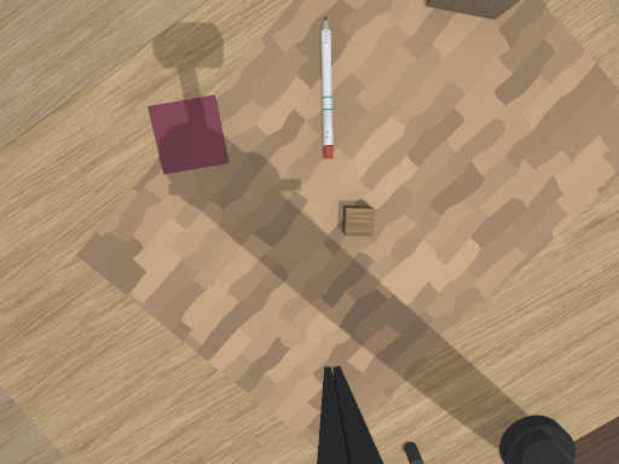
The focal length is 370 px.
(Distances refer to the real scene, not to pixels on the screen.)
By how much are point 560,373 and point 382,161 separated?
0.36 metres

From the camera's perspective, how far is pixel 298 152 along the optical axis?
16.37 inches

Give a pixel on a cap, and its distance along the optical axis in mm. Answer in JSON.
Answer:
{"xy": [412, 453], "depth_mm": 464}

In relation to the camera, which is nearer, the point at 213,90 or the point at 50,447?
the point at 213,90

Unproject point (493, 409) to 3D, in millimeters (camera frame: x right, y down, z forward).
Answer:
(241, 232, 479)

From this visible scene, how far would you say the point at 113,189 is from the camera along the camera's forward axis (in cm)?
41.8

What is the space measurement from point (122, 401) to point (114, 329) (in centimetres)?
9.8

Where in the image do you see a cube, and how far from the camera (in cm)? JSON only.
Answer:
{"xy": [358, 220], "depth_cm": 40.0}

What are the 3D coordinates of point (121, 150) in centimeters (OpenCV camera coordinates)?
(-21.1, -9.2, 41.1)

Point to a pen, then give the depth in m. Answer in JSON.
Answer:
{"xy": [327, 90], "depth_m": 0.395}

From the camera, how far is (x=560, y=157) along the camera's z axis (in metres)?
0.42

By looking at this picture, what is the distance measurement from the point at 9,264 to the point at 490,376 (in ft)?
1.99

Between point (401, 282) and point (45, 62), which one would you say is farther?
point (45, 62)

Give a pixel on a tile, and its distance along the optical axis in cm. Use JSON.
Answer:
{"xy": [189, 134], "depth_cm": 40.6}

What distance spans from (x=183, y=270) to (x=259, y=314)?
106 mm

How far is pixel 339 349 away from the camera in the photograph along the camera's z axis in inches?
18.05

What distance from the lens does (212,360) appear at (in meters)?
0.46

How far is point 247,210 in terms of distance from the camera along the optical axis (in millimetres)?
426

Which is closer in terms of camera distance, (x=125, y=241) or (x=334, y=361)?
(x=125, y=241)

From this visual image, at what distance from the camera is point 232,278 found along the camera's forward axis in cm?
43.9

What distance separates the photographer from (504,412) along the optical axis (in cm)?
48.1
